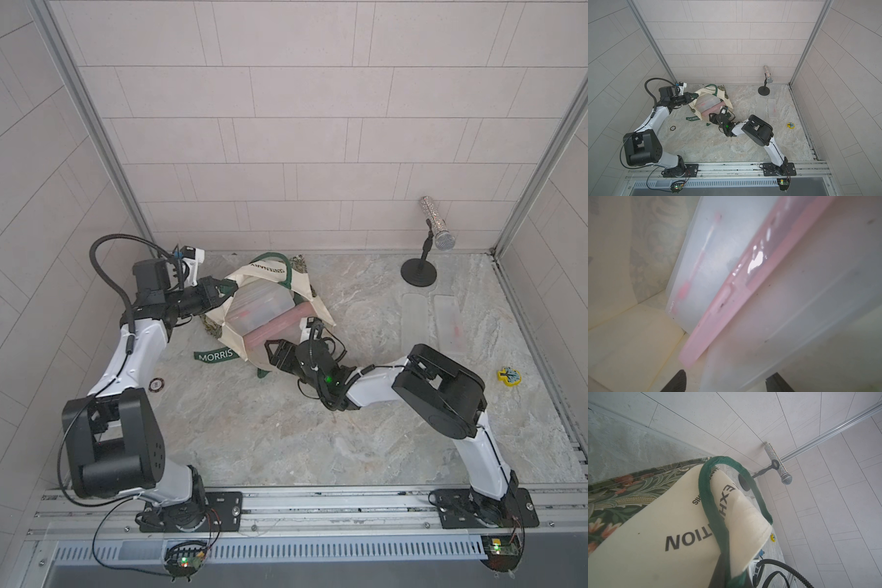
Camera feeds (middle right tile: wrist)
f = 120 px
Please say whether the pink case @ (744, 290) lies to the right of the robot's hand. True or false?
true
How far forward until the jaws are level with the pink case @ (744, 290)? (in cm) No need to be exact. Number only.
1
